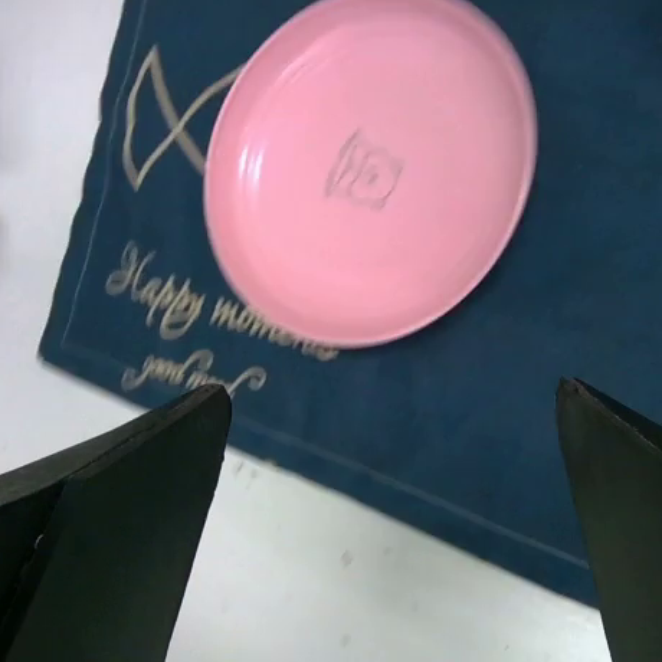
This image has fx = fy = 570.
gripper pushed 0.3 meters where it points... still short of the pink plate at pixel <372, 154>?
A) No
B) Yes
A) No
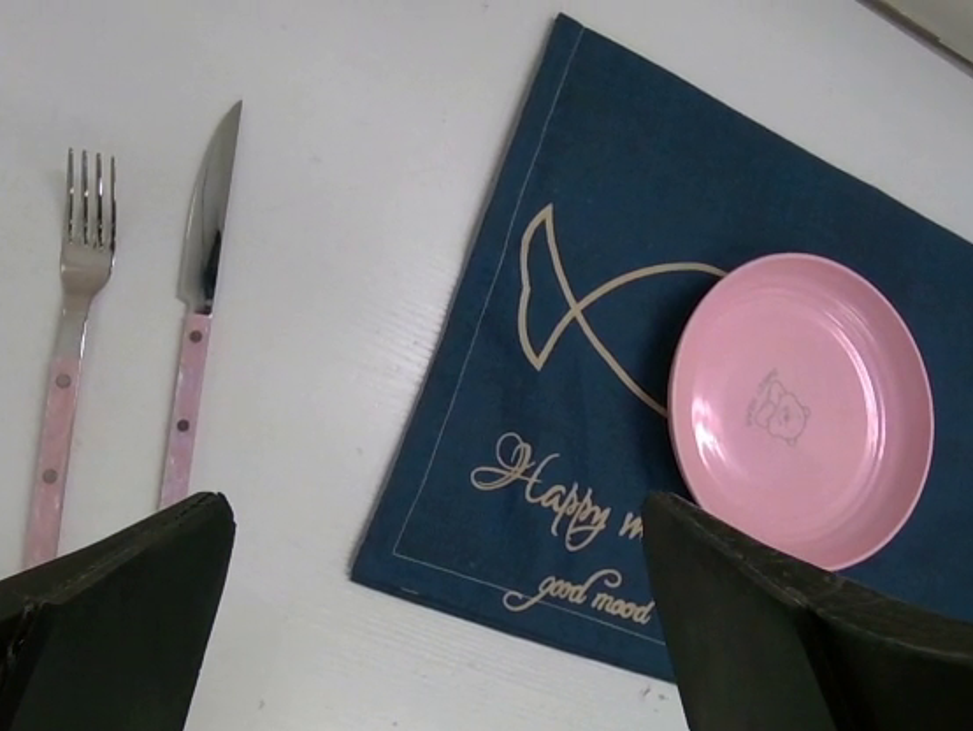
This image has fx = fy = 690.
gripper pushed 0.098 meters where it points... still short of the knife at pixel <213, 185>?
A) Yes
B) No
A) Yes
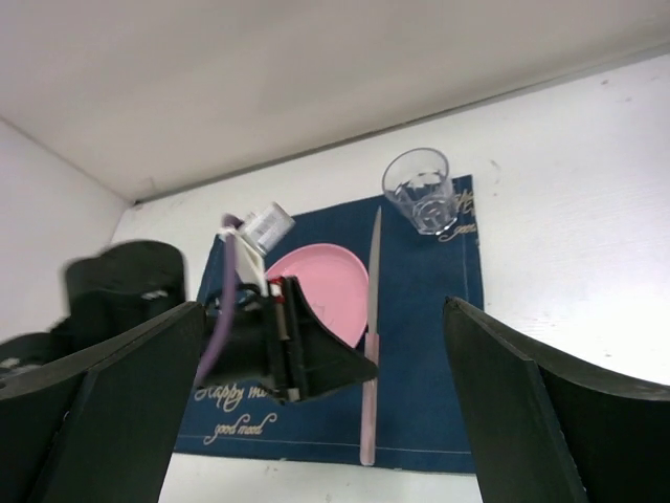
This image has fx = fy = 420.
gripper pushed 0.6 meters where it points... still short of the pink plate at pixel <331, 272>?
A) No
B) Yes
A) No
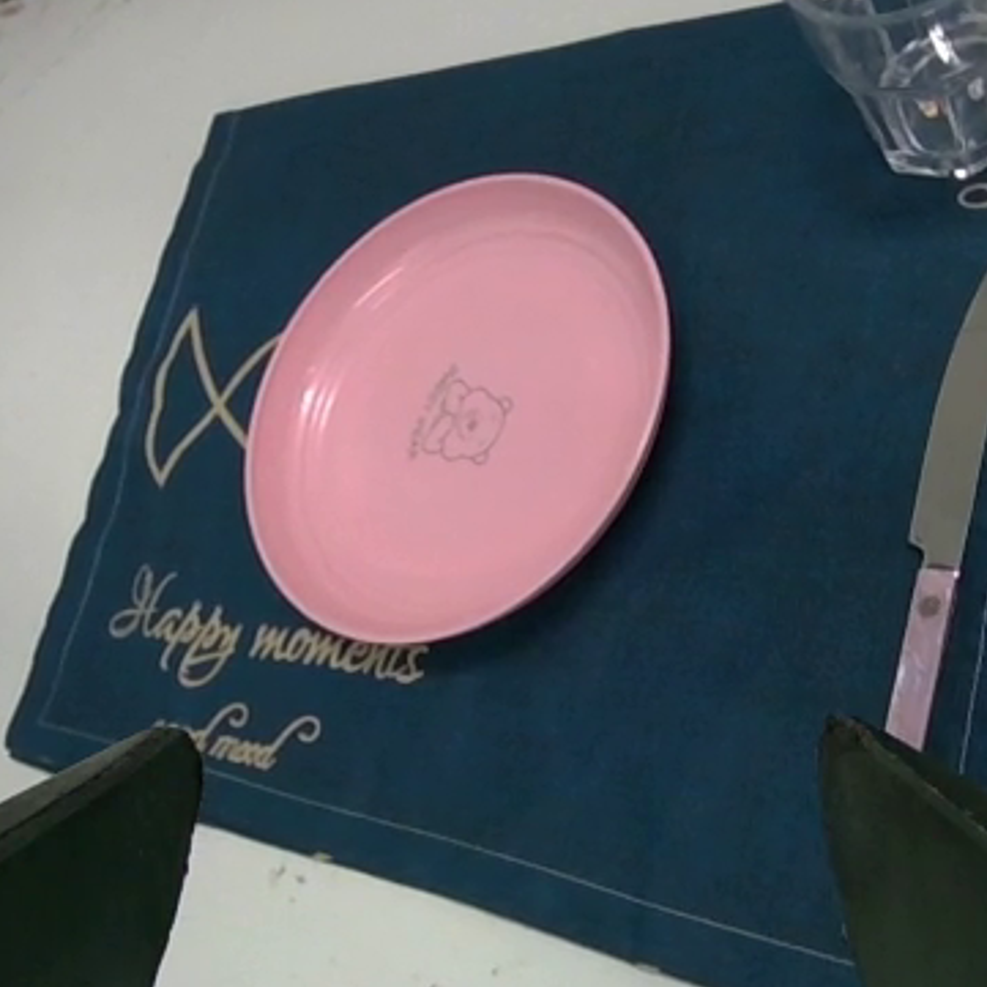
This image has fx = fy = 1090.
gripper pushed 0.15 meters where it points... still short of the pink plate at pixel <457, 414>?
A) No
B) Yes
B) Yes
